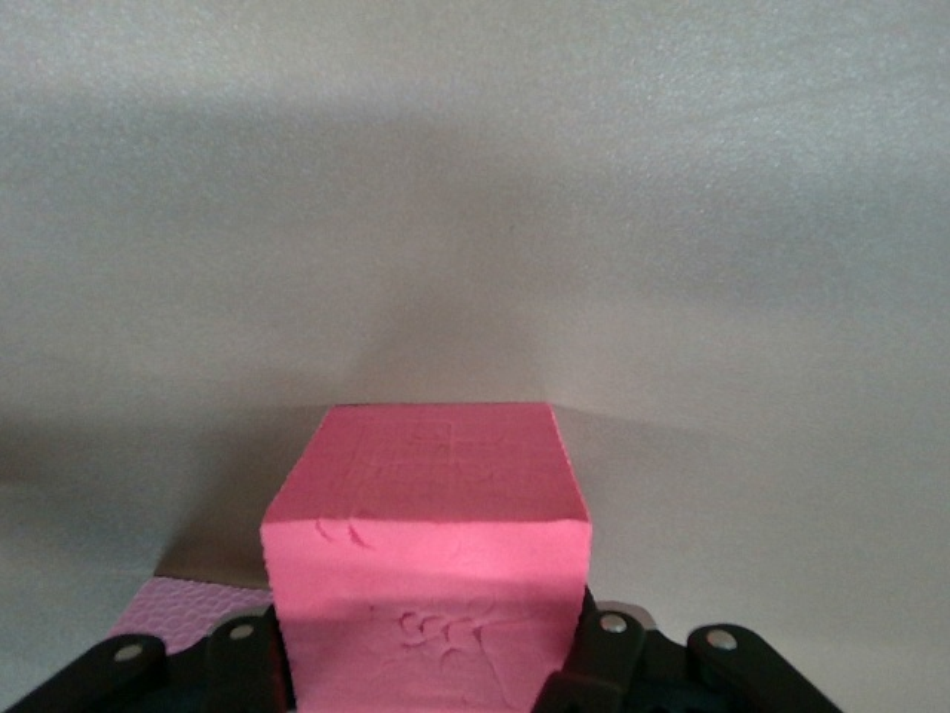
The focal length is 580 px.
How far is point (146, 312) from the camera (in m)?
0.152
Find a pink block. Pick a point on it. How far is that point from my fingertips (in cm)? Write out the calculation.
Where the fingertips would meet: at (440, 568), depth: about 16.4 cm
Pink block: at (426, 528), depth: about 10.6 cm
Ahead = object depth - fingertip depth = 10.6 - 16.4 = -5.8 cm
Right of the fingertips: about 0.1 cm
Down from the fingertips: about -2.9 cm
Distance = sqrt(ahead^2 + right^2 + down^2) = sqrt((-5.8)^2 + 0.1^2 + (-2.9)^2) = 6.5 cm
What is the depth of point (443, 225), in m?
0.144
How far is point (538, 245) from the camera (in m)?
0.145
